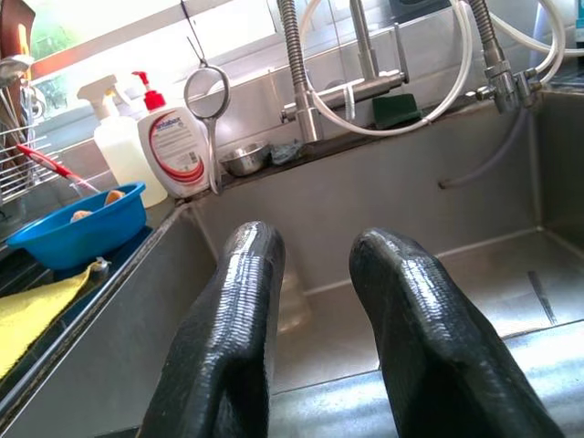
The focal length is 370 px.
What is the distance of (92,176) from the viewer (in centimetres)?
60.0

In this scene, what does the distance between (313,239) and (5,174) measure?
43.4 cm

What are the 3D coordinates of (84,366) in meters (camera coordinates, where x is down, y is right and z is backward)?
(0.112, -0.158, -0.274)

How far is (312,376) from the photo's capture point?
46.6 centimetres

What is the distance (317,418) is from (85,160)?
1.980ft

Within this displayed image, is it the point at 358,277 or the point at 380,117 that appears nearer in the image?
the point at 358,277

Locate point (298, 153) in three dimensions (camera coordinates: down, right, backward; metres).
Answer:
(-0.092, 0.005, -0.535)

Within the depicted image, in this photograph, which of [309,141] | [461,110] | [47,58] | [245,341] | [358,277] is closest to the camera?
[245,341]

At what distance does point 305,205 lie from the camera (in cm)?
55.9

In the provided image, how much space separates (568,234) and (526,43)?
10.21 inches

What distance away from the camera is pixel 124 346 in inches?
12.81

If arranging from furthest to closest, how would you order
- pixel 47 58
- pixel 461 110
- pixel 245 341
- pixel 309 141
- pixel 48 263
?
pixel 47 58, pixel 461 110, pixel 48 263, pixel 309 141, pixel 245 341

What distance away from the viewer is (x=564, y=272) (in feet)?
1.566

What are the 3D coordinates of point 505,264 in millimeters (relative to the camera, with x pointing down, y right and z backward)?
(67, 303, -529)

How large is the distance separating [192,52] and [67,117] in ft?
0.809

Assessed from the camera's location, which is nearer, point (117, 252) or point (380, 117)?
point (117, 252)

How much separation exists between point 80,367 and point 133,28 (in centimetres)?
48.9

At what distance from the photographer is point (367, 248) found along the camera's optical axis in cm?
8.9

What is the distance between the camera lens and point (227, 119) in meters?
0.561

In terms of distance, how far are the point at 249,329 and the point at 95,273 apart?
0.379 meters

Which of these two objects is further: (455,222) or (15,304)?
(455,222)

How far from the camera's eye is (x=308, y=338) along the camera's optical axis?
530mm

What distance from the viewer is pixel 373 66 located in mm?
500
